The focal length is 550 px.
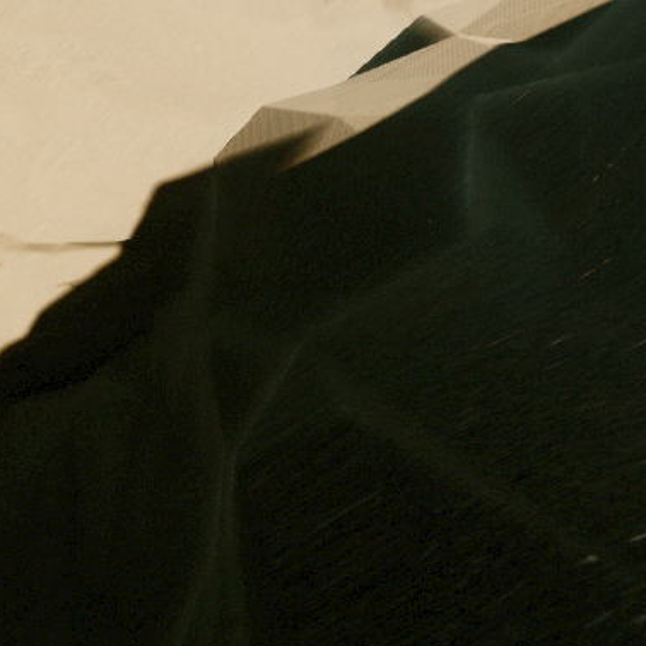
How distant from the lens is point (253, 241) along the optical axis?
173 inches

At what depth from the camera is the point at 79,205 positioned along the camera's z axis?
6847 millimetres

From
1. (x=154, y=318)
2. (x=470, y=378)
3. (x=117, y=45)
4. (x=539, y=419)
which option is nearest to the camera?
(x=539, y=419)

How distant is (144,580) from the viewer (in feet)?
12.9

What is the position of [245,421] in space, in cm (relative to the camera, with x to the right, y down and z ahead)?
(-41, 51, 296)

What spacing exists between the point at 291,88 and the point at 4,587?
21.3 feet

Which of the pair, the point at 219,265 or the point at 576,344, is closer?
the point at 576,344

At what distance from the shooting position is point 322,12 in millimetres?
7595

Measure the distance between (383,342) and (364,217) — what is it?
1667 millimetres

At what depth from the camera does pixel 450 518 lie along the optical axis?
39.1 inches

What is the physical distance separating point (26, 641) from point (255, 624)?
12.0 ft

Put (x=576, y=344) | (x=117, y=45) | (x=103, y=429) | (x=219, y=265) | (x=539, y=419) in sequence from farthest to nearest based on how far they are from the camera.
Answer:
(x=117, y=45), (x=103, y=429), (x=219, y=265), (x=576, y=344), (x=539, y=419)

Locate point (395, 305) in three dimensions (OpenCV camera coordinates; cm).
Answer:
(25, -7, 189)

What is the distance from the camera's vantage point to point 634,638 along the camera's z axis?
2.36 ft

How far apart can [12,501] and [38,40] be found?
5.16 metres

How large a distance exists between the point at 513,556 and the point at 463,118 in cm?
241

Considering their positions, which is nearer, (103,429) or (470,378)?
(470,378)

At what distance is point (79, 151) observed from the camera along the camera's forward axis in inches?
262

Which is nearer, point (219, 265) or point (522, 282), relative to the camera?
point (522, 282)

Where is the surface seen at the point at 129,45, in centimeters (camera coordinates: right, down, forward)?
(-238, -342, 640)

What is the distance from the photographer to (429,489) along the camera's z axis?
1.05m

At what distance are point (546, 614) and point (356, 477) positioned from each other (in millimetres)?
472

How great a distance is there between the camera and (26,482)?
20.0 feet
